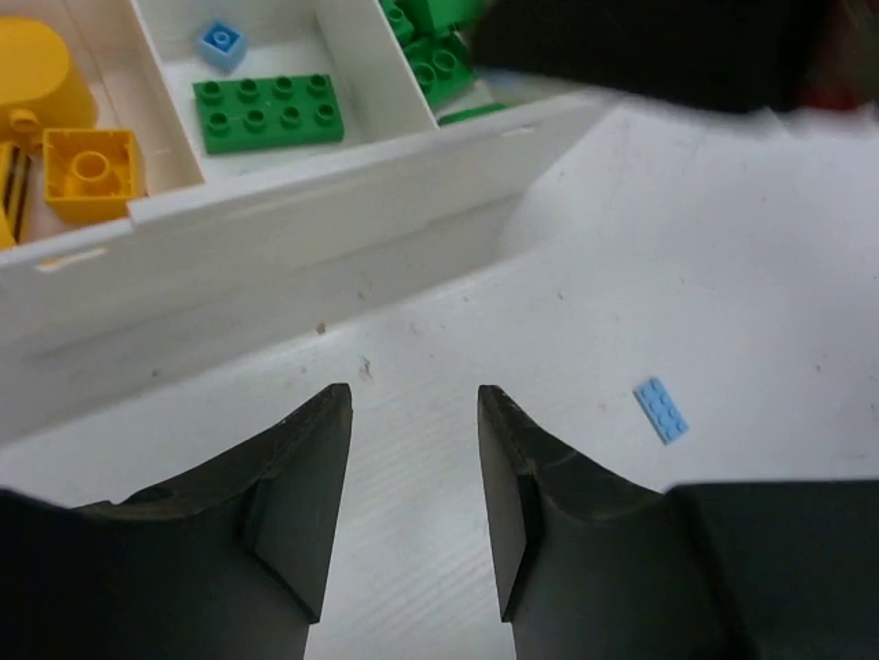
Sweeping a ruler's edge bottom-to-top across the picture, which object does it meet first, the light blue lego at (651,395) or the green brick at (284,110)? the light blue lego
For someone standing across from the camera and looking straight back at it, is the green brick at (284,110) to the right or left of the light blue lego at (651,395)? right
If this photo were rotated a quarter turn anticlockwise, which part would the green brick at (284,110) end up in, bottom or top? bottom
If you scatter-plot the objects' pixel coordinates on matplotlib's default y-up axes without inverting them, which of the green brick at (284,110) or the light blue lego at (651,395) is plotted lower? the green brick
